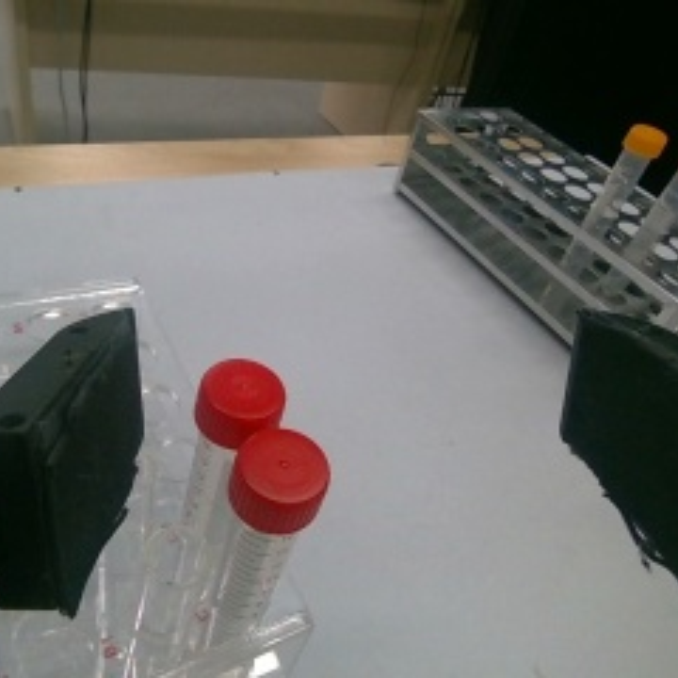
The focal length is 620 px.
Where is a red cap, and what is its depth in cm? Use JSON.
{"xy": [281, 470], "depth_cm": 13.0}
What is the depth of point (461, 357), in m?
0.375
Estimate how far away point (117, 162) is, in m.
0.507
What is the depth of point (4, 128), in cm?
189.9
